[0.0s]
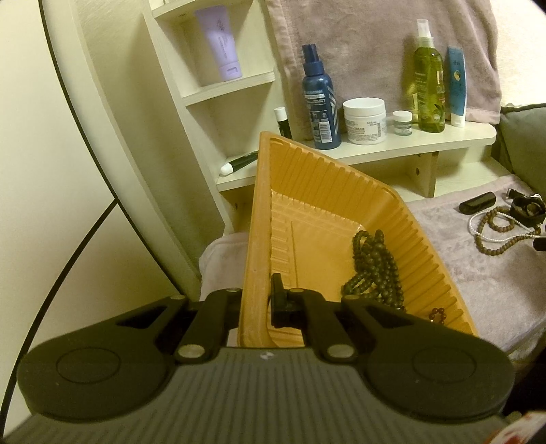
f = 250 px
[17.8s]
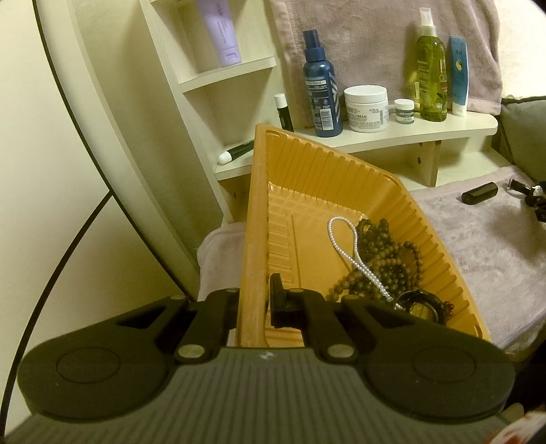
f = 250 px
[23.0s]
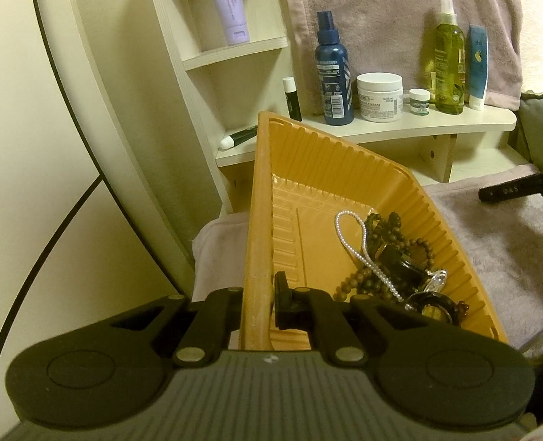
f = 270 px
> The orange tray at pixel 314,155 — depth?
29.9 cm
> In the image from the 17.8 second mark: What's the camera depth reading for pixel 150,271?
47.6 cm
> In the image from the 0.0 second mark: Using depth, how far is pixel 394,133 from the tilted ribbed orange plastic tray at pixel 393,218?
14.1 cm
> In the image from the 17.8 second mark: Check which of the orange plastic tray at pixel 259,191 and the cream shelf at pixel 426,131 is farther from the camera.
the cream shelf
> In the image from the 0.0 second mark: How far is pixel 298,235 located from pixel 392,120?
25.7 cm
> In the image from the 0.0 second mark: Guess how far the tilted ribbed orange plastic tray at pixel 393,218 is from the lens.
30.4 cm
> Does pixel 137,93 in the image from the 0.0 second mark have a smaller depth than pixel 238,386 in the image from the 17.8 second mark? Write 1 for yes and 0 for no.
0
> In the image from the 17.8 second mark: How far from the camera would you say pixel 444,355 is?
4.8 cm
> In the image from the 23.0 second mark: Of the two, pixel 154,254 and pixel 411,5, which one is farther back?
pixel 154,254
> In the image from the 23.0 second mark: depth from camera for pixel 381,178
32.1 cm
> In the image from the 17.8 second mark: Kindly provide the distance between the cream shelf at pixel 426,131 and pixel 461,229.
14.3 cm
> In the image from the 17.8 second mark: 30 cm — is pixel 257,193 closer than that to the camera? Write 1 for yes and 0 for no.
1
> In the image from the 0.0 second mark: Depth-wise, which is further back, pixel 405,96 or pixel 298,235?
pixel 405,96
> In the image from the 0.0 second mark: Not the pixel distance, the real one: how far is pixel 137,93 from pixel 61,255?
28.5 cm
